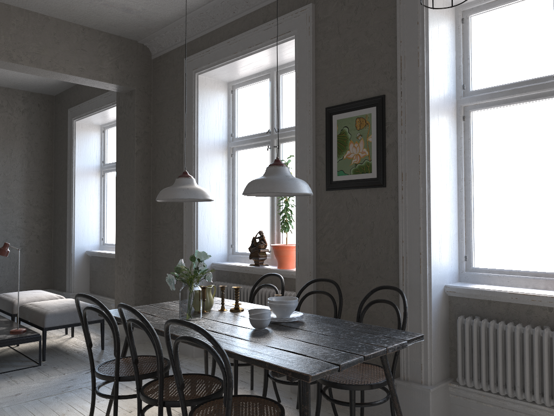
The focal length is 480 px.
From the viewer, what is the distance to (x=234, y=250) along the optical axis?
493 cm

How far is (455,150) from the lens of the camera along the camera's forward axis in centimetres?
321

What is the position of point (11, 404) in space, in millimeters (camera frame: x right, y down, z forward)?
(-2065, 1416, 3459)

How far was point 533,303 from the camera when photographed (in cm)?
271

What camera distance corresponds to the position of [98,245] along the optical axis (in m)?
7.09

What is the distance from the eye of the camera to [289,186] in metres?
2.40

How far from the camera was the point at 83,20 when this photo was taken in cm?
473

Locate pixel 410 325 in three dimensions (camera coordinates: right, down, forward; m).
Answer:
(0.71, 0.74, 3.01)

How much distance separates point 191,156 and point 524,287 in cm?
321

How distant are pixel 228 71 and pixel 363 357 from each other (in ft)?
11.0

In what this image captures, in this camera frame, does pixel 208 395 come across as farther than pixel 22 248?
No

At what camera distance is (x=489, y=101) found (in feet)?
10.2

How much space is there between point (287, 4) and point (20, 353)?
4214mm

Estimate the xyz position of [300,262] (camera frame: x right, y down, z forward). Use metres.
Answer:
(0.02, 0.42, 3.68)

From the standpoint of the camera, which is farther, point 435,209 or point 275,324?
point 435,209

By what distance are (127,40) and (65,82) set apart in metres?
2.19

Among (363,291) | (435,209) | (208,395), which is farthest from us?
(363,291)

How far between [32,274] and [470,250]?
660 centimetres

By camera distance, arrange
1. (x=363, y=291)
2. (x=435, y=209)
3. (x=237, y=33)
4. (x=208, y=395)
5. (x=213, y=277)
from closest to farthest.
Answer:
1. (x=208, y=395)
2. (x=435, y=209)
3. (x=363, y=291)
4. (x=237, y=33)
5. (x=213, y=277)

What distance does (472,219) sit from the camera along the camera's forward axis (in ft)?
10.4

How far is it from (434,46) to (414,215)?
1.08 meters

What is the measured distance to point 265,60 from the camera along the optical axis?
4.31 metres

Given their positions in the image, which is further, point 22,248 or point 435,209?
point 22,248
